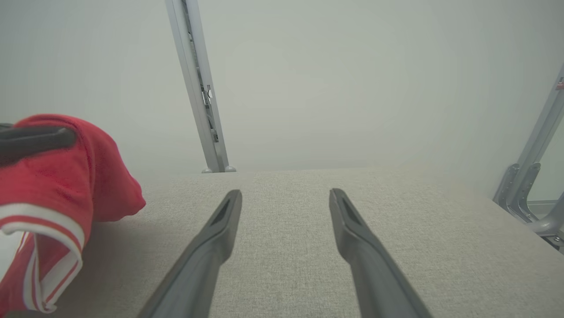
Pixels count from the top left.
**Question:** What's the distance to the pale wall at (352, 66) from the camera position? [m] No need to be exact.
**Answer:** Close to 0.58 m.

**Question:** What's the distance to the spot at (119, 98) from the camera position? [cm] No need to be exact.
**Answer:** The camera is 63 cm from the spot at (119, 98).

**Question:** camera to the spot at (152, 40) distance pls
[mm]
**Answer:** Roughly 561 mm from the viewpoint.

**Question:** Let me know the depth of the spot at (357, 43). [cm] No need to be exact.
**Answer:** I'd say 56 cm.

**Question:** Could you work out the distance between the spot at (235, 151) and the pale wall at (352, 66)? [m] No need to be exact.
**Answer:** Roughly 0.43 m.

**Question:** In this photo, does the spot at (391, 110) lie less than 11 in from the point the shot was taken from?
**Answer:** no

